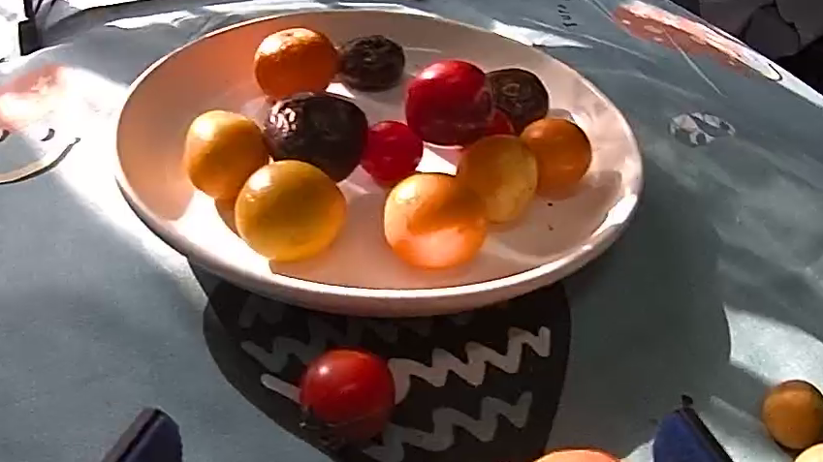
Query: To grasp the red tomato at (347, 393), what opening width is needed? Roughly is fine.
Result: 3 centimetres
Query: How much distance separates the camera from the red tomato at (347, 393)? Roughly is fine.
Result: 17 centimetres
